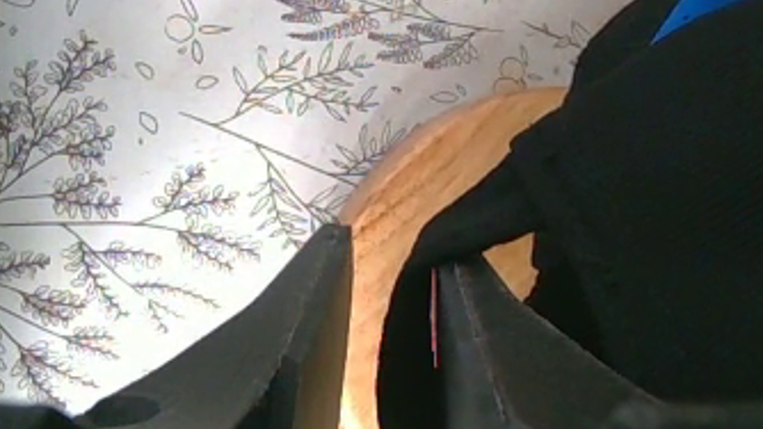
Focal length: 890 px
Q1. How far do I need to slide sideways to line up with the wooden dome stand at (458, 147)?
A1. right 0.7 in

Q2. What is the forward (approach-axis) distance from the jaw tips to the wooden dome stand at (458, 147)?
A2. roughly 3.4 in

